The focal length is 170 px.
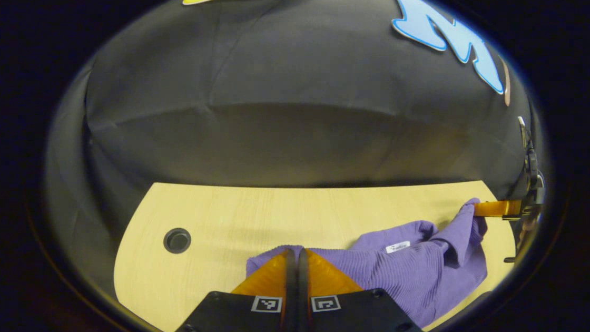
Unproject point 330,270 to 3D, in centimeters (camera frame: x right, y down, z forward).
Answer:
(2.5, 8.3, 9.7)

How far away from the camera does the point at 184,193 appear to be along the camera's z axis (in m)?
0.287

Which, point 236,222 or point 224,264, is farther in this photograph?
point 236,222

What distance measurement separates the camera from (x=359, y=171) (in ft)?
1.021

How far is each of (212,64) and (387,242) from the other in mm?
410

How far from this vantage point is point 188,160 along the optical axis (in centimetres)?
28.6

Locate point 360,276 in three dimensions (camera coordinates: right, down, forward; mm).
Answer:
(67, 127, 127)

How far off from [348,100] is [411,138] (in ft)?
0.516

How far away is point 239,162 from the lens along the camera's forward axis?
0.290m

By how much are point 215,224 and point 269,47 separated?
1.025 ft

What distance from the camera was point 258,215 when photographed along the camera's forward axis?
0.263 metres

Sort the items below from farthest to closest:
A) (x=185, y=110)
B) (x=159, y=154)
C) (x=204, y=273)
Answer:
(x=159, y=154), (x=185, y=110), (x=204, y=273)

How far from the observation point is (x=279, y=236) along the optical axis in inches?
9.08

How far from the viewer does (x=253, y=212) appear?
267 millimetres

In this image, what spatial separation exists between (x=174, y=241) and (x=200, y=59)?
32.1cm

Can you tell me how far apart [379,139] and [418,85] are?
0.142 metres

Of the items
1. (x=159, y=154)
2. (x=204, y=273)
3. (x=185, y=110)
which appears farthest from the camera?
(x=159, y=154)

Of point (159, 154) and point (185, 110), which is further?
point (159, 154)

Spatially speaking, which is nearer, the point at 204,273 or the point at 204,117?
the point at 204,273

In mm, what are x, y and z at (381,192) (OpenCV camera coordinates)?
(187, 62, 328)

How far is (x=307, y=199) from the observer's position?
30.2 cm

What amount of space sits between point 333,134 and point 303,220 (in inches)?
6.50

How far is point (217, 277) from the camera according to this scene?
0.158 metres
